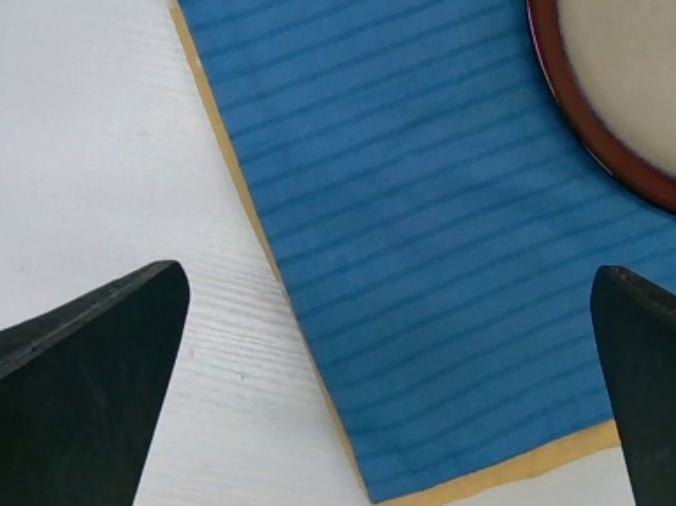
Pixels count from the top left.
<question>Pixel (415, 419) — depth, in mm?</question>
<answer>Approx. 302 mm</answer>
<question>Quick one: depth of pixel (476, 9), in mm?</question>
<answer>Approx. 279 mm</answer>
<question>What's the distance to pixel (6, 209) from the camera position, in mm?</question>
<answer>Approx. 306 mm</answer>
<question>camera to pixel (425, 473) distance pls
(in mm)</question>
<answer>Approx. 305 mm</answer>
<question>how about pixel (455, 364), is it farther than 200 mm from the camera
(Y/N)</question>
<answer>Y</answer>
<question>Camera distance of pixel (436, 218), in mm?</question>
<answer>Approx. 291 mm</answer>
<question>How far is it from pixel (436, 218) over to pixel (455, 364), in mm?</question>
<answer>Approx. 64 mm</answer>
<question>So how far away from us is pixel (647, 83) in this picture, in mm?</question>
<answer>Approx. 276 mm</answer>
